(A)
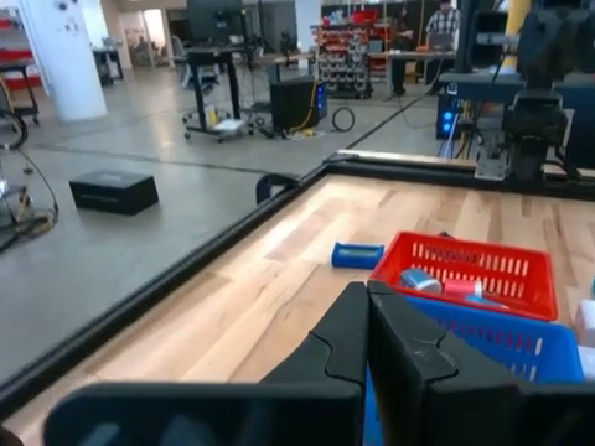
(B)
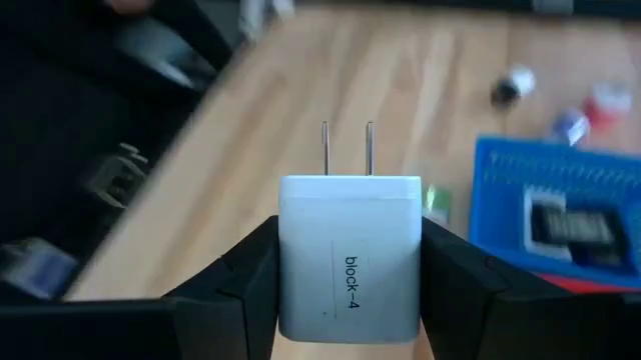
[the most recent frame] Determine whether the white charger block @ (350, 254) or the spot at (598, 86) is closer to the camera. white charger block @ (350, 254)
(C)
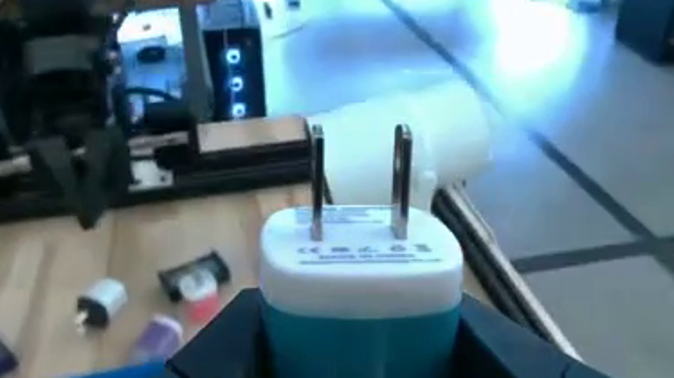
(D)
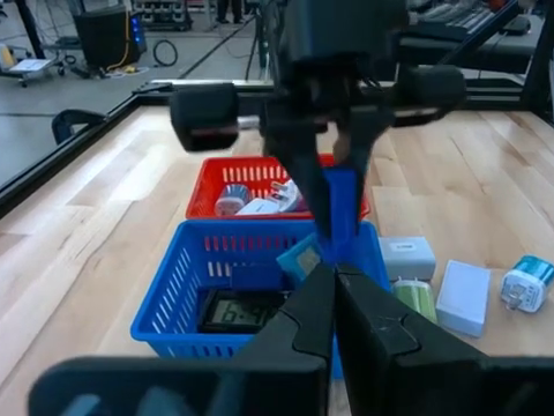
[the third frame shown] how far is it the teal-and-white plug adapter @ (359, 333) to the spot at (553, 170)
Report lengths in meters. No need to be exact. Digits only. 2.4
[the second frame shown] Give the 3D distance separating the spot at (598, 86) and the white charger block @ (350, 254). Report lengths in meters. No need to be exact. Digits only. 0.4
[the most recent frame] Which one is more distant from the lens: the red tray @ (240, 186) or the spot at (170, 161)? spot at (170, 161)
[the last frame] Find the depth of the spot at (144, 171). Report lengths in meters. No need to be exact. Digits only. 0.5
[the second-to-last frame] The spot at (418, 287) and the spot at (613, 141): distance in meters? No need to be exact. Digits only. 2.7
